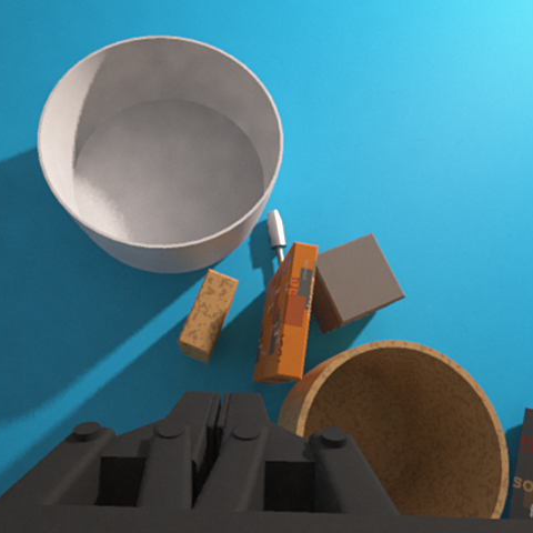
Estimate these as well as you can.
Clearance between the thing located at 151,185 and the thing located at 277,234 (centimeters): 0.4
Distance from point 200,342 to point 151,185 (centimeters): 11.7
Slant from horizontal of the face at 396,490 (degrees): 82
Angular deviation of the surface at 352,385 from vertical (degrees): 90
